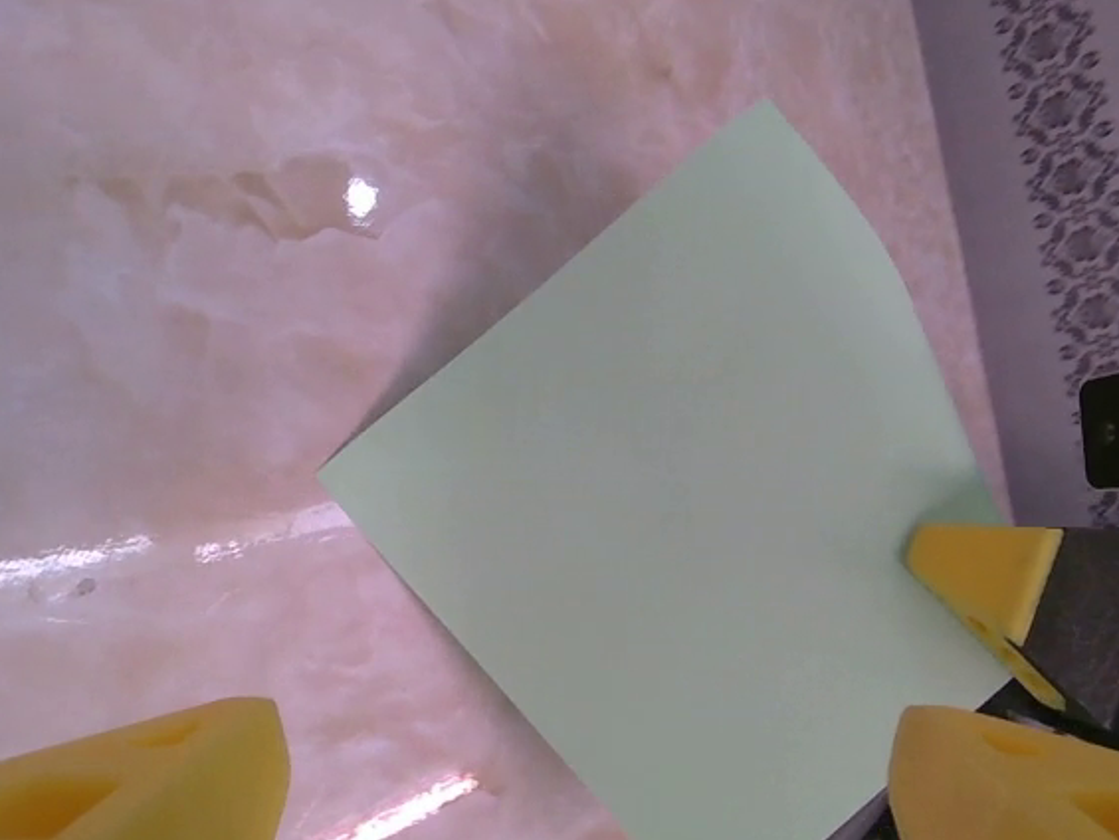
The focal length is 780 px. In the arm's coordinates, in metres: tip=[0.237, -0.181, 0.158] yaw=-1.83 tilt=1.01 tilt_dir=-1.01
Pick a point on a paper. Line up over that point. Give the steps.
Paper: at (656, 510)
Going straight down, the gripper lands at: (155, 674)
Gap right in the picture ≈ 0.107 m
Gap up in the picture ≈ 0.046 m
Picture right, in the arm's axes = (cos(yaw), sin(yaw)) = (cos(-1.83), sin(-1.83)) = (-0.256, -0.967)
Picture up, in the arm's axes = (-sin(yaw), cos(yaw)) = (0.967, -0.256)
Move = gap right × picture right + gap up × picture up = 0.107 × (-0.256, -0.967) + 0.046 × (0.967, -0.256) = (0.017, -0.115) m
Goal = tip + move = (0.237, -0.181) + (0.017, -0.115) = (0.254, -0.296) m
Length of the move = √(0.017² + (-0.115)²) = 0.116 m
Lined up before the move (within 0.02 m)? 0.116 ≥ 0.02, so no
